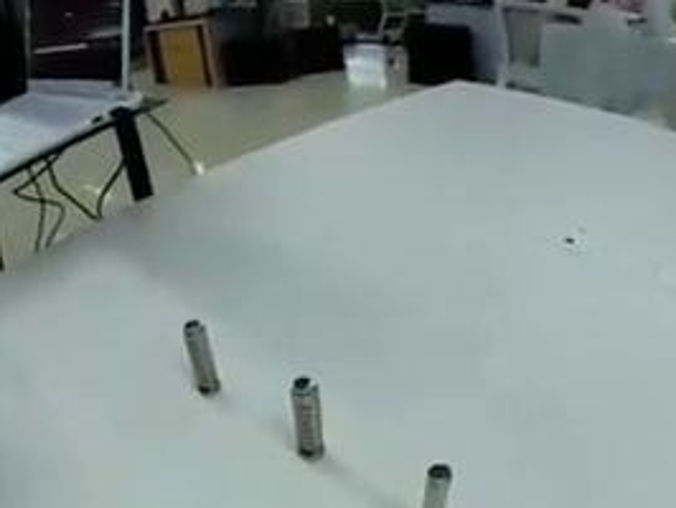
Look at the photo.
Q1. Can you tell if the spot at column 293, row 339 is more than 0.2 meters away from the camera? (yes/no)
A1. Yes.

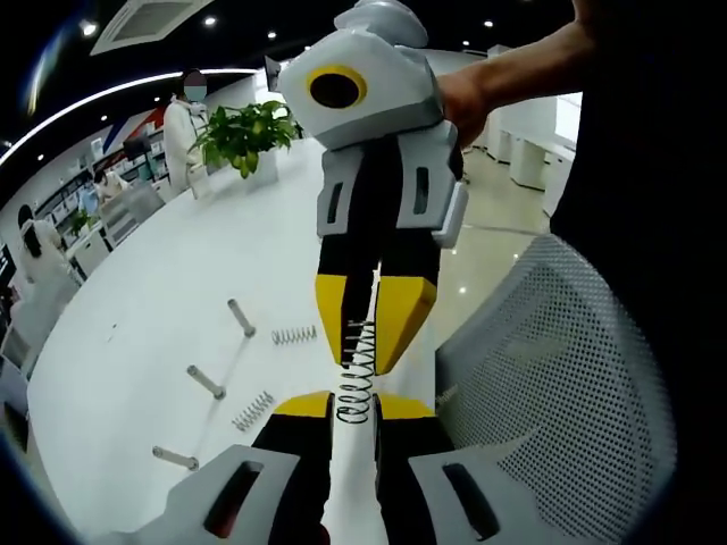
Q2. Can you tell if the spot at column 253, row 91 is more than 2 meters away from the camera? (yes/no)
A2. Yes.

